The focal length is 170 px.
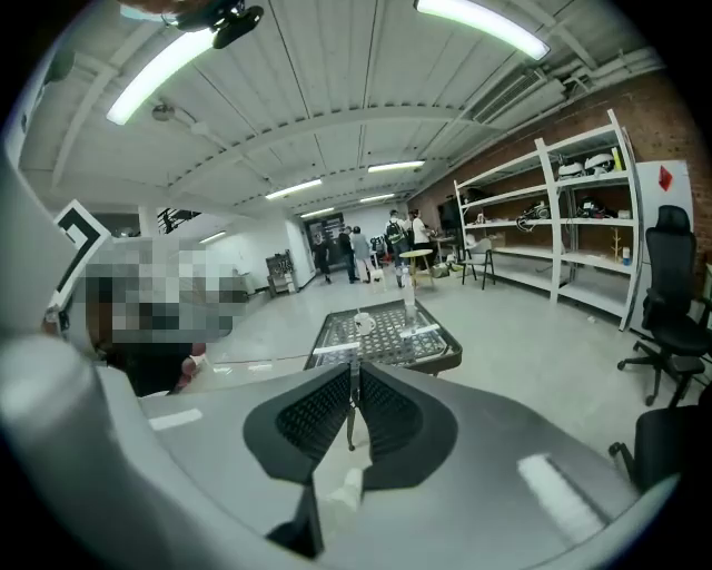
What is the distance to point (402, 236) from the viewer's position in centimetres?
403.3

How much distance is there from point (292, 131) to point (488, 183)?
3.508 metres

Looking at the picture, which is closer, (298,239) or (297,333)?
(297,333)

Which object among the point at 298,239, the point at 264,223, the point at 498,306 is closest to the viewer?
the point at 498,306

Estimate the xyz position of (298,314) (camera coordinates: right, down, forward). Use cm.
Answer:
(-110.1, 66.6, 319.7)

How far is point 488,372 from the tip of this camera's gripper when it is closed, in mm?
1537

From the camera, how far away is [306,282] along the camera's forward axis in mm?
5880

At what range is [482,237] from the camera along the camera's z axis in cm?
309.5

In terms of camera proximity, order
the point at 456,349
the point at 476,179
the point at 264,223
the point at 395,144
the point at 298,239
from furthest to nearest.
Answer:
the point at 298,239 > the point at 264,223 > the point at 395,144 > the point at 476,179 > the point at 456,349

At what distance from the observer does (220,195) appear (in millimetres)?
2890

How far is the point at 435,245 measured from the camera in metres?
4.485

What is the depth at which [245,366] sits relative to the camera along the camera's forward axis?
1.734 meters

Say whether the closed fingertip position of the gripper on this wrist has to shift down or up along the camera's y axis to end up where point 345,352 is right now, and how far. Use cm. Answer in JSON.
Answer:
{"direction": "down", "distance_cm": 26.4}

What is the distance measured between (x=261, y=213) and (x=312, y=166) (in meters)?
2.714

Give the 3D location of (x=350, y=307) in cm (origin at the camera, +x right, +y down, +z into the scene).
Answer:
(-6.0, 47.6, 293.4)

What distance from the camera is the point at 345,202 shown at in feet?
17.965

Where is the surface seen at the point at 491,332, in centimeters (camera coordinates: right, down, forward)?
(140.1, 52.7, 140.2)

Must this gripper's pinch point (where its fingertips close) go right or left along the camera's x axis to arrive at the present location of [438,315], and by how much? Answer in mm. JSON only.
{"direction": "right", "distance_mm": 1098}

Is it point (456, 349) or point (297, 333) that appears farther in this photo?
point (297, 333)

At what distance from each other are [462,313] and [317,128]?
118.13 inches

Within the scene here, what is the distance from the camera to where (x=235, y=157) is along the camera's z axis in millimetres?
1706

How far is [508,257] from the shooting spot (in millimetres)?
2678

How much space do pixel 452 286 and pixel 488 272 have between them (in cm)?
75.1

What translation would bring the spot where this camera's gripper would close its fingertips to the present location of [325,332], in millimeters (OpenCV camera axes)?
(-158, 241, 821)

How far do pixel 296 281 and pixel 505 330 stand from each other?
5171 mm

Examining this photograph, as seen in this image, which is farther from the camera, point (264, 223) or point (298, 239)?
point (298, 239)

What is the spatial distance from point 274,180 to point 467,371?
14.272ft
